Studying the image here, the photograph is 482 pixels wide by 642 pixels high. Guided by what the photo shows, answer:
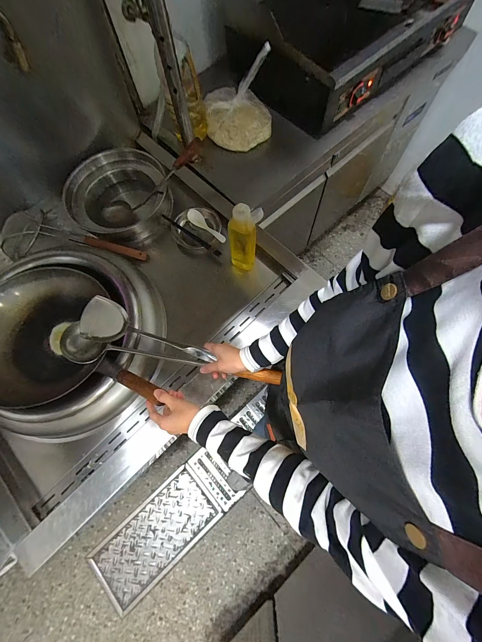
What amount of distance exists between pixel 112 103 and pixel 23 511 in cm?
124.0

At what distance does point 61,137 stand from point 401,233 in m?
1.247

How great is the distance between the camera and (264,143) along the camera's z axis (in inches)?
34.05

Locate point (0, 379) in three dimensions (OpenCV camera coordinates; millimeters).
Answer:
(-544, 135, 605)

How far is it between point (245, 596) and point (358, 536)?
1283 mm

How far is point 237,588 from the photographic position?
1105 millimetres

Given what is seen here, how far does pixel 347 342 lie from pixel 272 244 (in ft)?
1.744

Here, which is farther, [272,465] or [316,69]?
[316,69]

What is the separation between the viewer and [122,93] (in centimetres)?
92.1

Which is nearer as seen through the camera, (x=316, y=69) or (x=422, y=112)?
(x=316, y=69)

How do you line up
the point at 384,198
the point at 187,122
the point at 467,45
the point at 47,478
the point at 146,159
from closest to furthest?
the point at 47,478, the point at 187,122, the point at 146,159, the point at 467,45, the point at 384,198

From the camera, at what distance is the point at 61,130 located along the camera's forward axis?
97.7cm

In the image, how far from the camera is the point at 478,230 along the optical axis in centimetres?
17.6

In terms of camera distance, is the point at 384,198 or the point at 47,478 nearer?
the point at 47,478

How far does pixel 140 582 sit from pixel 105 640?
0.237m

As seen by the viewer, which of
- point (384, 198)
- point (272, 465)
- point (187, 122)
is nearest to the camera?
point (272, 465)

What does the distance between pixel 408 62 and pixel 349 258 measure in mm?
862

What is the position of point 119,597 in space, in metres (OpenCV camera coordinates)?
(-0.530, 1.216, 1.129)

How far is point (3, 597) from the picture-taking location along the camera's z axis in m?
1.155

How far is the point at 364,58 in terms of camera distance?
29.10 inches

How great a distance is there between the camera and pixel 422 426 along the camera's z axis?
20.4 cm

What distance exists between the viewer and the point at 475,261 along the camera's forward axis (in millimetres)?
183

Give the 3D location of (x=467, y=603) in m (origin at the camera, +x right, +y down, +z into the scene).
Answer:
(0.139, 0.174, 0.153)
